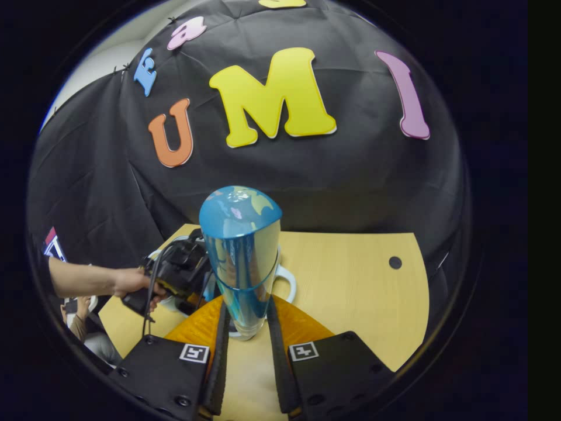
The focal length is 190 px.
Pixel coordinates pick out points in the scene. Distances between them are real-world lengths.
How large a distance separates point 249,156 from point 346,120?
332mm

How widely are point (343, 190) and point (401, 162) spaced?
0.694 ft

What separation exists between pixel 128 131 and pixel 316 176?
0.77 meters

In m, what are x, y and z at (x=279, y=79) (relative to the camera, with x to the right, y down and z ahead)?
(0.019, -0.437, 0.421)

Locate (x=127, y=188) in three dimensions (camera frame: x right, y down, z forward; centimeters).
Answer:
(-67.4, -11.9, 61.8)

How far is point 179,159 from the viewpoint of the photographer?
0.58 meters

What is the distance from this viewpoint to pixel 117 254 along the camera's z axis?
700 mm

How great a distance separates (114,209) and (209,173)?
51.7 centimetres

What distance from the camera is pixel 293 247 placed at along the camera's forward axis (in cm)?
62.0

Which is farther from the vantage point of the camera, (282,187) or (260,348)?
(282,187)

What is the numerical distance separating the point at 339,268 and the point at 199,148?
621 mm

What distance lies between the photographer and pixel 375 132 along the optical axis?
1.341 ft

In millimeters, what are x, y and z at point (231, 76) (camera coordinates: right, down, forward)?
(-132, -500, 438)

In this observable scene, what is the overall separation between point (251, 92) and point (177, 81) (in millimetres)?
291

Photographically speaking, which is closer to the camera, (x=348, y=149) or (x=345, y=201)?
(x=348, y=149)

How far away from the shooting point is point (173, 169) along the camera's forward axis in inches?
23.94

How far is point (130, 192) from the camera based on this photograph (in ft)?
2.07

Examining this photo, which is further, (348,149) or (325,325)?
(348,149)

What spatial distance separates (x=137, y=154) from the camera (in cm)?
58.0

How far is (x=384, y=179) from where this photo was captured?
476mm

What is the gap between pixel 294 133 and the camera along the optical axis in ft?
1.64
